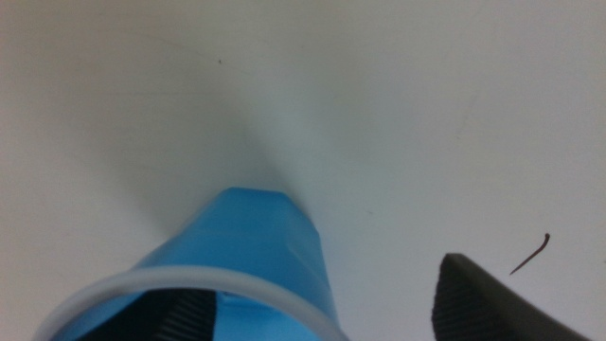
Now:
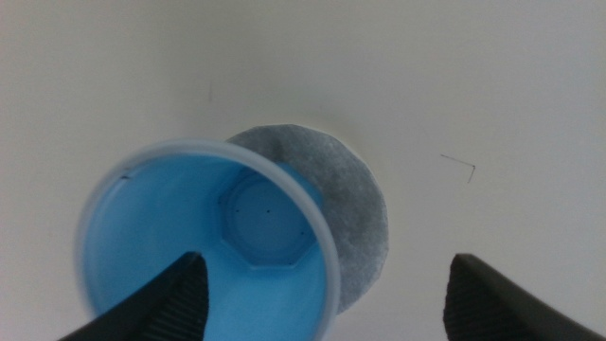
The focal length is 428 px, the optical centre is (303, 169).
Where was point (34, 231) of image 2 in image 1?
out of view
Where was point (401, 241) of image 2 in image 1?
out of view
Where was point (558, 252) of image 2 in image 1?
out of view
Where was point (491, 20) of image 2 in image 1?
out of view
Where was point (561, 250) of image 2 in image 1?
out of view
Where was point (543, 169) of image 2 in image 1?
out of view
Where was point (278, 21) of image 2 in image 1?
out of view
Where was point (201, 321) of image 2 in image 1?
on the gripper
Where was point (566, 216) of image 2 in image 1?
out of view
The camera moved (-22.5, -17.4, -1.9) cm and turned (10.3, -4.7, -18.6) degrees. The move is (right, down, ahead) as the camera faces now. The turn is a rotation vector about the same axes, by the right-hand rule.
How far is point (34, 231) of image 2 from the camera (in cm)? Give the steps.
Match in image 1: out of view, so can't triangulate
Depth by eye ≈ 20.5 cm
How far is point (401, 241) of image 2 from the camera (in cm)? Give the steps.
Match in image 1: out of view, so can't triangulate
Depth by eye ≈ 19.0 cm
